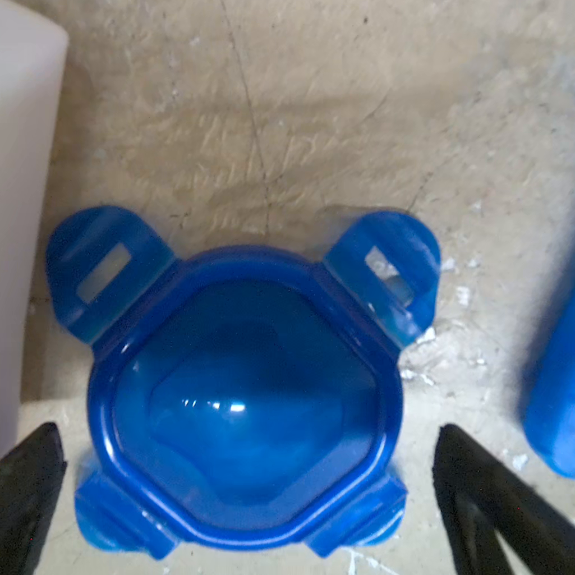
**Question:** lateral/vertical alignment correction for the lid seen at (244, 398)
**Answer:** 0.1 centimetres left, then 0.3 centimetres up.

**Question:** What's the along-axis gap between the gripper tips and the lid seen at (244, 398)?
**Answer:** Approximately 1.2 centimetres.

